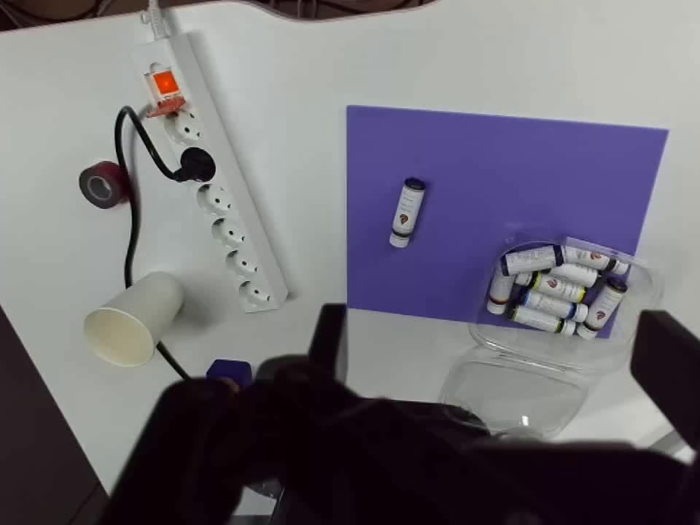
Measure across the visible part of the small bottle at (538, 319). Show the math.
Real size: about 7.9 cm
Edges: (511, 311), (574, 331)
Size in the image = sqrt((574 - 511)^2 + (331 - 311)^2) = 66 px
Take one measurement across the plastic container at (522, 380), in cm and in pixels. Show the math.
Real size: about 19.6 cm
Edges: (478, 309), (618, 368)
Size in the image = sqrt((618 - 478)^2 + (368 - 309)^2) = 152 px
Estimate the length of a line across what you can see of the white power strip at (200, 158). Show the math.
Real size: about 32.0 cm
Edges: (153, 41), (261, 310)
Size in the image = sqrt((261 - 153)^2 + (310 - 41)^2) = 290 px
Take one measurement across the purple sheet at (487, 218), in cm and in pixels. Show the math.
Real size: about 32.6 cm
Edges: (347, 208), (640, 230)
Size in the image = sqrt((640 - 347)^2 + (230 - 208)^2) = 294 px
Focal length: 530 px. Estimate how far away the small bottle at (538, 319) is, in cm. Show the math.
Distance = focal length * real size / size in the image = 530 * 7.9 / 66 = 63.4 cm
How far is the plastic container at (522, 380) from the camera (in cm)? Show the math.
Distance = focal length * real size / size in the image = 530 * 19.6 / 152 = 68.3 cm
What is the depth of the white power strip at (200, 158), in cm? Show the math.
Distance = focal length * real size / size in the image = 530 * 32.0 / 290 = 58.5 cm
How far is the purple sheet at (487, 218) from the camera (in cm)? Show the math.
Distance = focal length * real size / size in the image = 530 * 32.6 / 294 = 58.8 cm
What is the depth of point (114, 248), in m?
0.700
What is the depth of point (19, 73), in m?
0.599
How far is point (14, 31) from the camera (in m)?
0.578
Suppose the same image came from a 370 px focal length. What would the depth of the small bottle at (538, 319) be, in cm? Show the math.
Distance = focal length * real size / size in the image = 370 * 7.9 / 66 = 44.3 cm
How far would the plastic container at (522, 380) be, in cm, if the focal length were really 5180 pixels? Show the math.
Distance = focal length * real size / size in the image = 5180 * 19.6 / 152 = 667.9 cm
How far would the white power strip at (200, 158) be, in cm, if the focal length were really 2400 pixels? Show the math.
Distance = focal length * real size / size in the image = 2400 * 32.0 / 290 = 264.8 cm
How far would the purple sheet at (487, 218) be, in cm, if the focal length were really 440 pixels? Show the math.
Distance = focal length * real size / size in the image = 440 * 32.6 / 294 = 48.8 cm
